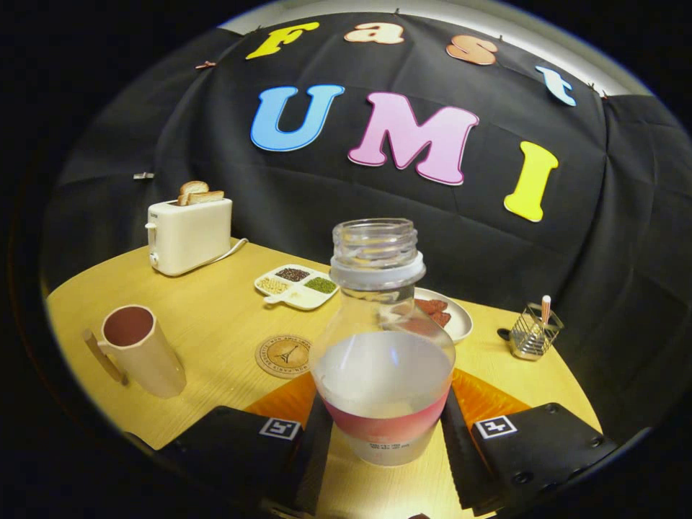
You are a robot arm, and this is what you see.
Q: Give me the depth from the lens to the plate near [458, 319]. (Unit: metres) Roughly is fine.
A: 0.41
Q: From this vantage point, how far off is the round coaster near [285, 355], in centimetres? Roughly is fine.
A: 28
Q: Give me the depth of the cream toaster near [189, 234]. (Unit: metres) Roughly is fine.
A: 0.43
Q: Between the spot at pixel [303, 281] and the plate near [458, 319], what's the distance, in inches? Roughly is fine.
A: 13
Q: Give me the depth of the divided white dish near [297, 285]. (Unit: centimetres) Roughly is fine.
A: 47
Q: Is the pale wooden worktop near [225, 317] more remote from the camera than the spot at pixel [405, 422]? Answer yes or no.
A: yes
